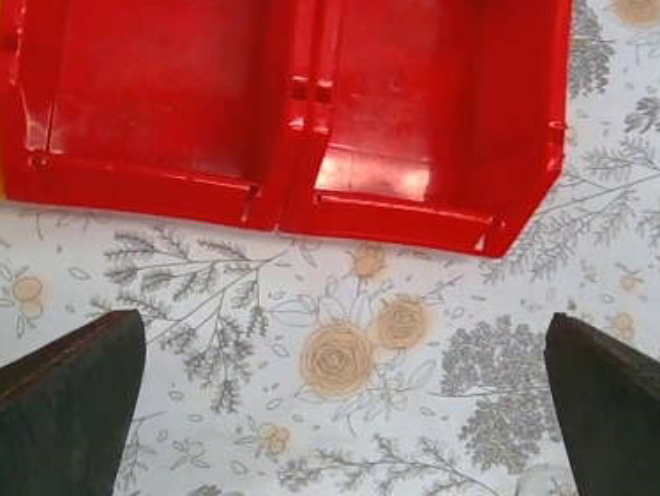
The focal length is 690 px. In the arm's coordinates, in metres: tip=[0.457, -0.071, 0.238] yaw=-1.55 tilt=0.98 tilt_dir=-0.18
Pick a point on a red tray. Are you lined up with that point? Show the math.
Red tray: at (150, 64)
Where the gripper would land if lowered vertically: (228, 312)
Gap right in the picture: about -0.041 m
Gap up in the picture: about 0.124 m
Picture right, in the arm's axes = (cos(yaw), sin(yaw)) = (cos(-1.55), sin(-1.55)) = (0.021, -1.000)
Picture up, in the arm's axes = (-sin(yaw), cos(yaw)) = (1.000, 0.021)
Move = gap right * picture right + gap up * picture up = -0.041 * (0.021, -1.000) + 0.124 * (1.000, 0.021) = (0.123, 0.044) m
New position = tip + move = (0.457, -0.071) + (0.123, 0.044) = (0.580, -0.027) m
Distance to move = sqrt(0.123^2 + 0.044^2) = 0.131 m
Lined up (within 0.02 m)? 0.131 >= 0.02, so no
